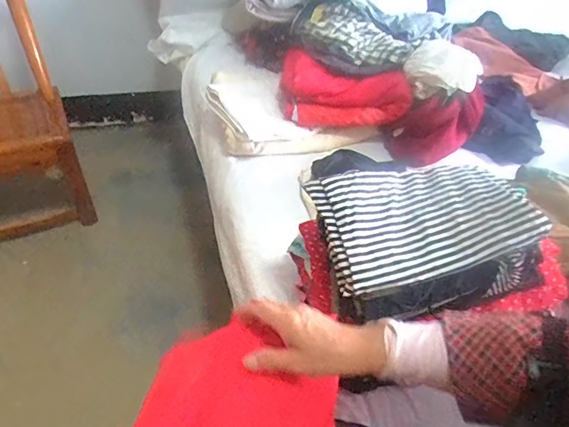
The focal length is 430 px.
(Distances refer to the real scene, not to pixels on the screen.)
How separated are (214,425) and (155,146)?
1566mm

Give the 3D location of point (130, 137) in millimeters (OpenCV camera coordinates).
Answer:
(-653, -323, 1827)

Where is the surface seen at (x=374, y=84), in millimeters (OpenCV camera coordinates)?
(201, -290, 963)

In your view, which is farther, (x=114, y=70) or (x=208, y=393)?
(x=114, y=70)

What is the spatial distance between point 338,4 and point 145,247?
0.91m

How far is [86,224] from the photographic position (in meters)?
1.35

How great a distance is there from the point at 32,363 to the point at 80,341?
11.8 cm

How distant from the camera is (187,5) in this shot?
4.459 ft

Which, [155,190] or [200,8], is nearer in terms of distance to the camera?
[200,8]

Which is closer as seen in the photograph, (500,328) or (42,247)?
(500,328)

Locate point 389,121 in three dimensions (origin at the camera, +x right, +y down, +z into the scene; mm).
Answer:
(229, -202, 938)

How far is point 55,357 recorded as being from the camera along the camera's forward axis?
1.11 meters

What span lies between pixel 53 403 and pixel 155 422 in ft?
2.57

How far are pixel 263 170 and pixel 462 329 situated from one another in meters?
0.58

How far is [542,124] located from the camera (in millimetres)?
1133

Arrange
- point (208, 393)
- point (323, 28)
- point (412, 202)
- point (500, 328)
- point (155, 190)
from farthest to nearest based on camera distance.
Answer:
point (155, 190) > point (323, 28) > point (412, 202) > point (208, 393) > point (500, 328)

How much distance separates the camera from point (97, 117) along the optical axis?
1796 millimetres

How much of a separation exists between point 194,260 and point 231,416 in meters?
0.89

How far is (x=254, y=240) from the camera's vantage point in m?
0.78

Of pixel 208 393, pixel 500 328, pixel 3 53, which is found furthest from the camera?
pixel 3 53

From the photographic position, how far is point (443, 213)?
51.6cm

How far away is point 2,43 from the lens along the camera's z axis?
1238 mm

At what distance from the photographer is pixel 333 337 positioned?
0.41 m
